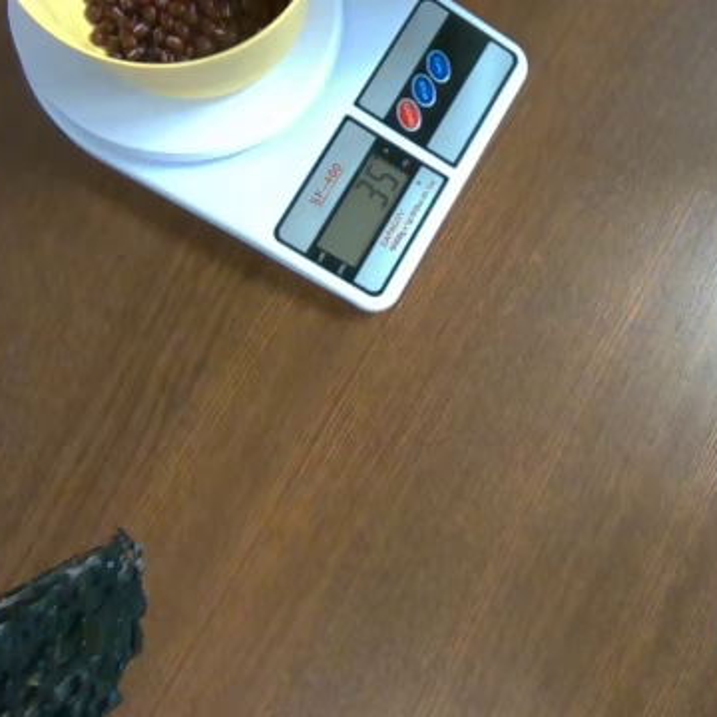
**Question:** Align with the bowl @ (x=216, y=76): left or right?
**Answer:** Left, judging by the image.

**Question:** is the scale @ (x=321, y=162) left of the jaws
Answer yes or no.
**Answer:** yes

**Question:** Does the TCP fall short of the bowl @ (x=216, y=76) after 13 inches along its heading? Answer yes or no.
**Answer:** no

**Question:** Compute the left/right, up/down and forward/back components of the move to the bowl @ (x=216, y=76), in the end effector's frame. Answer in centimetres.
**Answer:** It's 9.2 centimetres to the left, 6.1 centimetres up and 20.3 centimetres forward in the gripper's frame.

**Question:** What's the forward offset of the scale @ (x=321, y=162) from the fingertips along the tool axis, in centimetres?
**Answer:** Still 23.3 centimetres.

